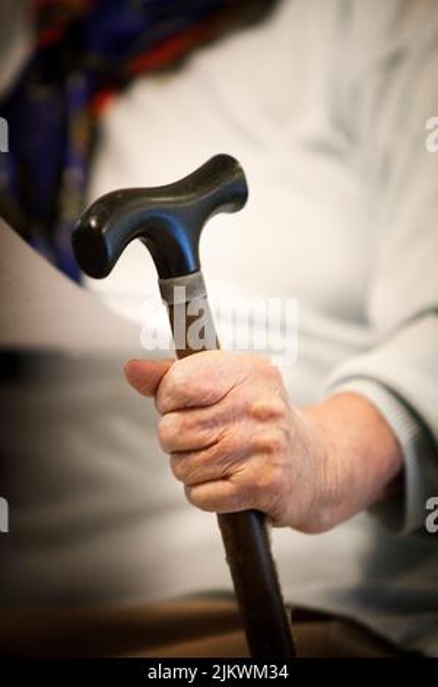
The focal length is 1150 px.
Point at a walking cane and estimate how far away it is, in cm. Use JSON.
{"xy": [187, 295], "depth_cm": 74.8}
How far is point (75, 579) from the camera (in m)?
0.995
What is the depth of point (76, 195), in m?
0.979
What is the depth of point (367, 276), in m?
0.980
